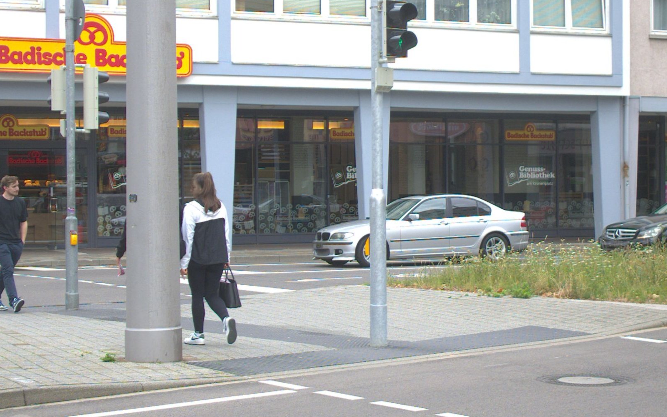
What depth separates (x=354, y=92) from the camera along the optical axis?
111ft

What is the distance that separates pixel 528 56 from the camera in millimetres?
34859

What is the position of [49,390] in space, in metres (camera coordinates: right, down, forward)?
(-2.07, 1.32, 10.37)

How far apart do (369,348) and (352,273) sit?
37.7 feet

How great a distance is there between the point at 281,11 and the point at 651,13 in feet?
31.4

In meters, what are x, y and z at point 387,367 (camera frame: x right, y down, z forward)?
(0.47, 1.37, 12.35)

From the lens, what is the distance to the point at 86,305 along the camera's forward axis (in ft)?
61.1

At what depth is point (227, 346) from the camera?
13873mm

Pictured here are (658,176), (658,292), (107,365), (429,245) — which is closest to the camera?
(107,365)

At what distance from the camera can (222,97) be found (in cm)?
3236

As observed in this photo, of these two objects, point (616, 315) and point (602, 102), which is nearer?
point (616, 315)

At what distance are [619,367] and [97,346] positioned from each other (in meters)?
4.99

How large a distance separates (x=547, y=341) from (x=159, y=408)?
5.08 metres

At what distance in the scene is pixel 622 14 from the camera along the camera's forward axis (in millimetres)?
36057

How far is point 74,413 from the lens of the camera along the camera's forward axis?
998cm

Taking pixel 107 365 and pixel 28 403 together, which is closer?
pixel 28 403

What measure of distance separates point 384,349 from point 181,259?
8.00 ft

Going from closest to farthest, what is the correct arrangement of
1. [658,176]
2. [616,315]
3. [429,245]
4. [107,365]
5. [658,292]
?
[107,365], [616,315], [658,292], [429,245], [658,176]

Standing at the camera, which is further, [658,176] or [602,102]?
[658,176]

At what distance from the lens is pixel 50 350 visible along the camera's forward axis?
1334 centimetres

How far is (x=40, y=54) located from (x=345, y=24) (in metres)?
7.18

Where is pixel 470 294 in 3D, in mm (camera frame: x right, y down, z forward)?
(1811, 1132, 18878)

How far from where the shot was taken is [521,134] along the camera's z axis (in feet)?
127
